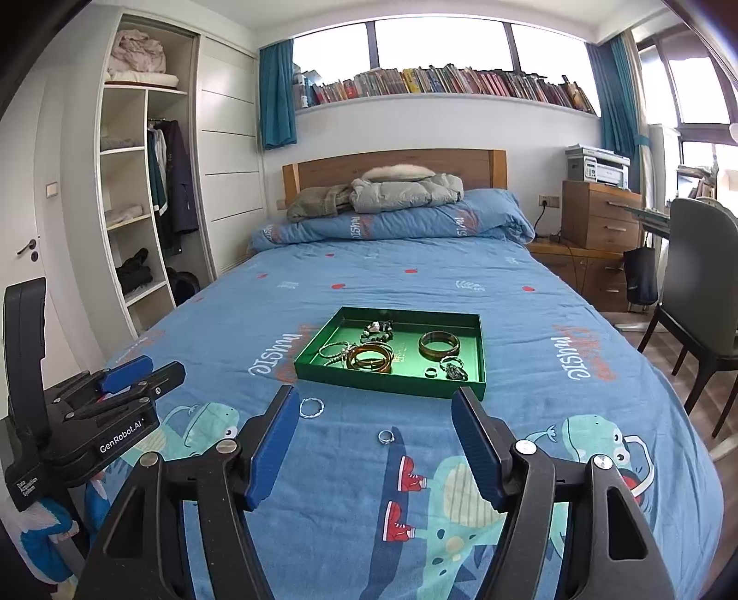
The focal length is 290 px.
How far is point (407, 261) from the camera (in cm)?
104.6
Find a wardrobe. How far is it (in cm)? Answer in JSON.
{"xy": [211, 100], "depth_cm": 118.7}
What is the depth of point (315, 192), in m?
1.530
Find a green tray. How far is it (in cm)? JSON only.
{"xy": [347, 326], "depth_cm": 61.3}
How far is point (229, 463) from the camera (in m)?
0.066
